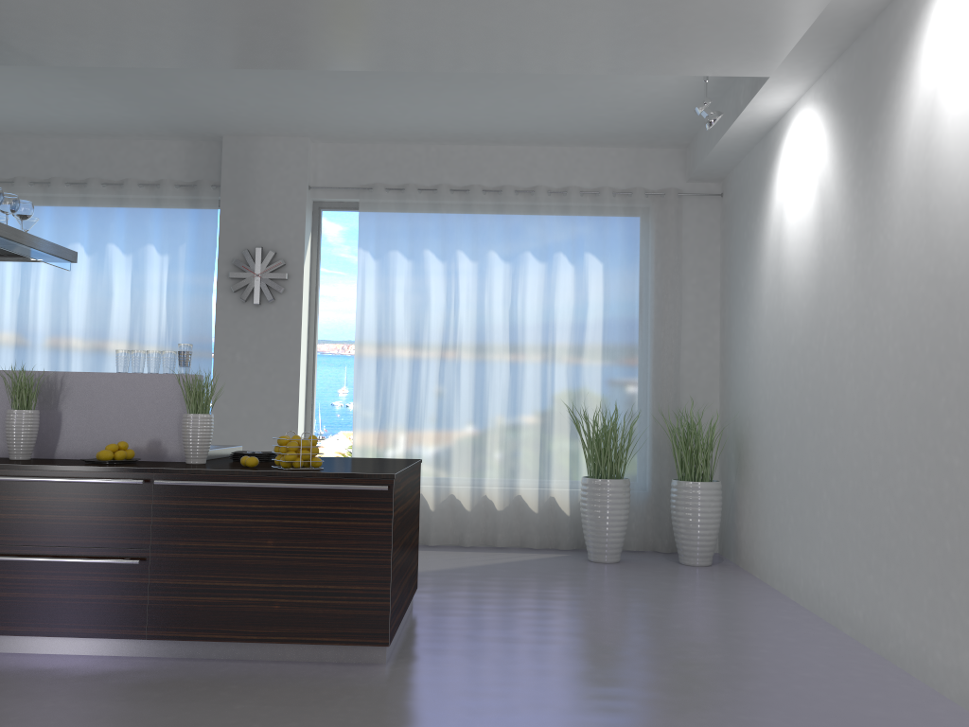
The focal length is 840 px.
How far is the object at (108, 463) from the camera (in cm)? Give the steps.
Endpoints: (83, 462), (140, 461)
Real size: about 27.6 cm
Apparent size = sqrt((140 - 83)^2 + (462 - 461)^2) = 57 px
Depth = focal length * real size / apparent size = 840 * 27.6 / 57 = 406.7 cm
